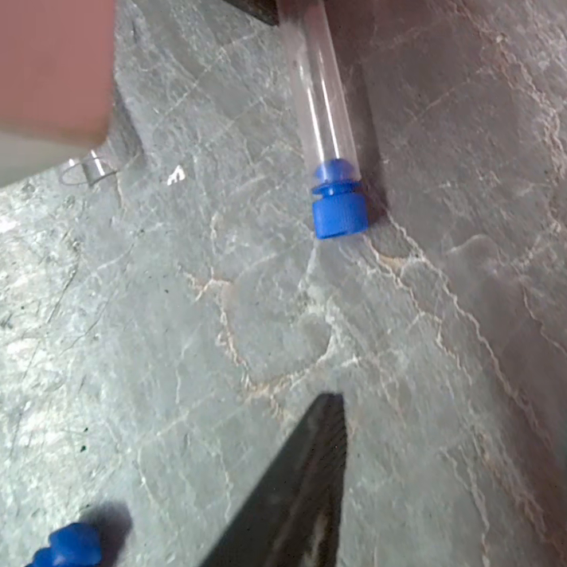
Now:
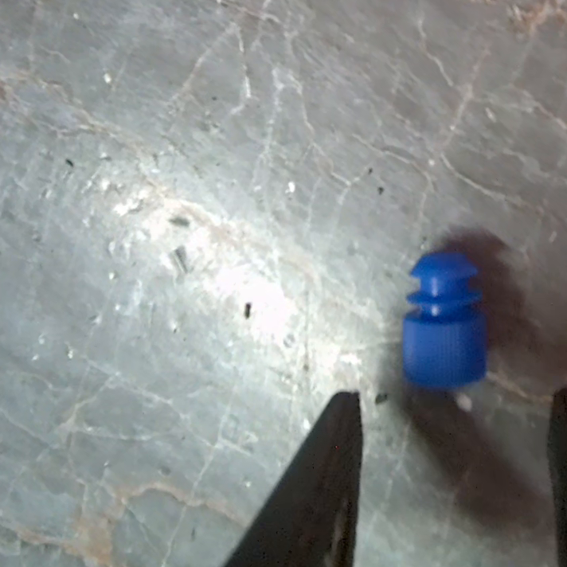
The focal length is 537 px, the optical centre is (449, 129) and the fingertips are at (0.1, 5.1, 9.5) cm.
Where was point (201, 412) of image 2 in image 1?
out of view
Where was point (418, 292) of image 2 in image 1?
[43, 555]
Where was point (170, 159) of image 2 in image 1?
out of view
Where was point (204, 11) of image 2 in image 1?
[59, 244]
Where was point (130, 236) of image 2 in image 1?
out of view
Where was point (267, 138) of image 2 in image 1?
[35, 359]
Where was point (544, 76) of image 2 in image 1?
[236, 436]
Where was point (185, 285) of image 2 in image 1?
out of view
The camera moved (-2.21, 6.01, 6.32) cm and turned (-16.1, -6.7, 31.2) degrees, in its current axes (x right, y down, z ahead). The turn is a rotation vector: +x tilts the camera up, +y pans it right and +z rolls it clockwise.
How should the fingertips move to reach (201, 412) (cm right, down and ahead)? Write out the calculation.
Same point in image 1: out of view, so can't triangulate
Depth by eye ≈ 11.6 cm
Right of the camera ≈ -5.4 cm
Down from the camera ≈ 5.7 cm
Offset = (right, down, depth) − fingertips = (-5.4, 5.7, 11.6) − (0.1, 5.1, 9.5) = (-5.5, 0.6, 2.1) cm
Between the fingers? no
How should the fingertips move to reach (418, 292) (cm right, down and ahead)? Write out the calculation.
Same point in image 1: (43, 555)
Lens distortion: small, but non-square pixels can throw off triangulation
Depth by eye ≈ 10.3 cm
Right of the camera ≈ -0.6 cm
Down from the camera ≈ 2.9 cm
Offset = (right, down, depth) − fingertips = (-0.6, 2.9, 10.3) − (0.1, 5.1, 9.5) = (-0.7, -2.2, 0.8) cm
Between the fingers? no
